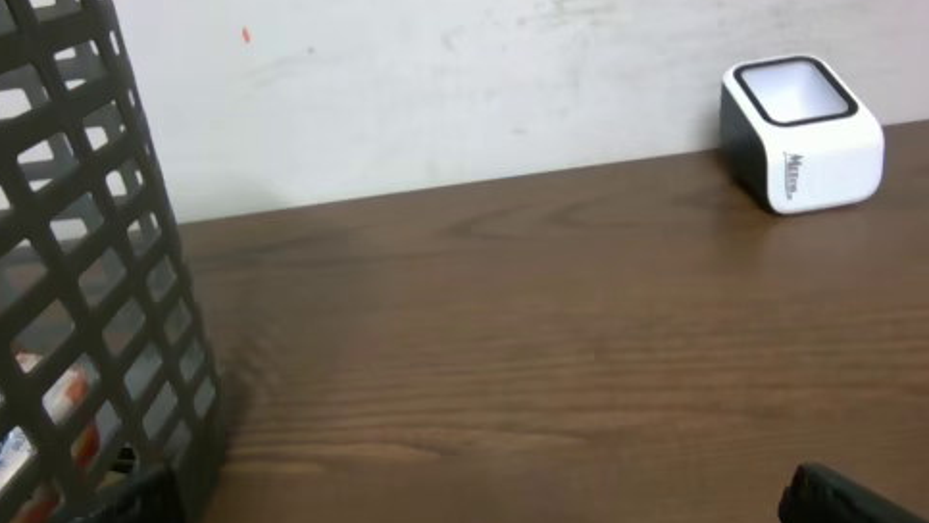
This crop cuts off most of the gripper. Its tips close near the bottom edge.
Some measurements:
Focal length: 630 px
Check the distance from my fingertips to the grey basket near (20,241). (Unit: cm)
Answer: ~17.4 cm
